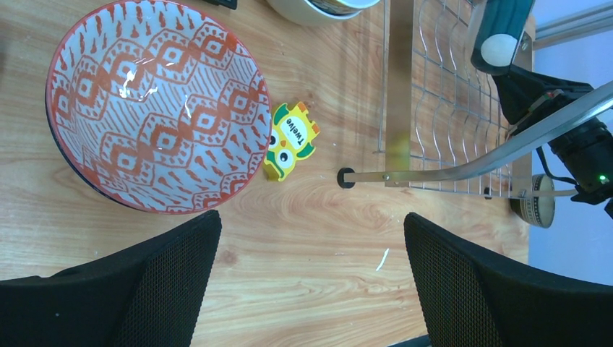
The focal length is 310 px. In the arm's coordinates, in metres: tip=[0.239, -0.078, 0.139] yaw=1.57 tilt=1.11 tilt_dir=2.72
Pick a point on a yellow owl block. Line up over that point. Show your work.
Yellow owl block: at (294, 129)
Going straight down, the gripper lands at: (208, 208)
Error right in the picture ≈ 0.069 m
Error up in the picture ≈ 0.072 m
Picture right, in the arm's axes = (cos(yaw), sin(yaw)) = (cos(1.57), sin(1.57)) = (0.001, 1.000)
Picture up, in the arm's axes = (-sin(yaw), cos(yaw)) = (-1.000, 0.001)
Move = error right × picture right + error up × picture up = 0.069 × (0.001, 1.000) + 0.072 × (-1.000, 0.001) = (-0.072, 0.069) m
Target = tip + move = (0.239, -0.078) + (-0.072, 0.069) = (0.167, -0.009) m
Length of the move = √((-0.072)² + 0.069²) = 0.100 m
Lined up before moving (within 0.02 m)? 0.100 ≥ 0.02, so no
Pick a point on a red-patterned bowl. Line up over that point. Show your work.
Red-patterned bowl: at (156, 93)
Going straight down, the gripper lands at: (208, 208)
Error right in the picture ≈ -0.050 m
Error up in the picture ≈ 0.077 m
Picture right, in the arm's axes = (cos(yaw), sin(yaw)) = (cos(1.57), sin(1.57)) = (0.001, 1.000)
Picture up, in the arm's axes = (-sin(yaw), cos(yaw)) = (-1.000, 0.001)
Move = error right × picture right + error up × picture up = -0.050 × (0.001, 1.000) + 0.077 × (-1.000, 0.001) = (-0.077, -0.050) m
Target = tip + move = (0.239, -0.078) + (-0.077, -0.050) = (0.162, -0.128) m
Length of the move = √((-0.077)² + (-0.050)²) = 0.092 m
Lined up before moving (within 0.02 m)? 0.092 ≥ 0.02, so no
